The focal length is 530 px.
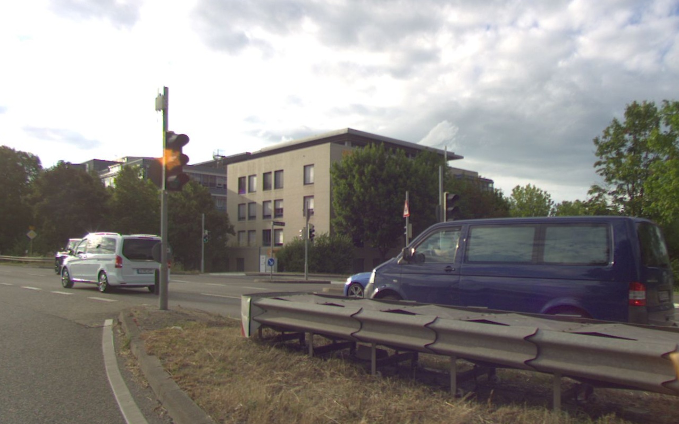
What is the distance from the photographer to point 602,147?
37951 millimetres

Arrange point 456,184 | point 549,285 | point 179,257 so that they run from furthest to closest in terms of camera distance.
point 456,184, point 179,257, point 549,285

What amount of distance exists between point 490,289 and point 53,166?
4829cm

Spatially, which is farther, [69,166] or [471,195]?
[471,195]

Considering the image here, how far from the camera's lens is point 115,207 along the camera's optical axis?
2284 inches

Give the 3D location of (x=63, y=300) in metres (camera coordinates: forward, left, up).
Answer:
(14.62, 7.50, -2.36)

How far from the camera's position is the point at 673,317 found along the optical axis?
5.90 m

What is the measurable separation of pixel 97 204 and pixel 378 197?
25.4 metres

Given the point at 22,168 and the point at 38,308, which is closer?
the point at 38,308

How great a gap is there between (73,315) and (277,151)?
2382 inches

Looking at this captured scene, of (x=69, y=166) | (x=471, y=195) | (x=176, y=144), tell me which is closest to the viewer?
(x=176, y=144)

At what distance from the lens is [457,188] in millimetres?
62880

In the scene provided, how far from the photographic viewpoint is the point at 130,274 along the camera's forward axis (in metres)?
16.0

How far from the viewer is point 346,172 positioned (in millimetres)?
52275

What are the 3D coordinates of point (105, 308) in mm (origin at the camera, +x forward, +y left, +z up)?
(12710, 5548, -2232)

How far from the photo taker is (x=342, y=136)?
202 feet

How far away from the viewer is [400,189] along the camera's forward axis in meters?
49.7

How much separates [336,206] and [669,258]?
44225 millimetres

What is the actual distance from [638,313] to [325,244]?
1643 inches

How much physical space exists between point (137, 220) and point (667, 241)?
192ft

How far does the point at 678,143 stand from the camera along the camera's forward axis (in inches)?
1055

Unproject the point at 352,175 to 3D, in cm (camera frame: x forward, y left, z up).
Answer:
(5087, -128, 339)

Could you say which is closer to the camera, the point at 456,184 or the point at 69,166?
the point at 69,166
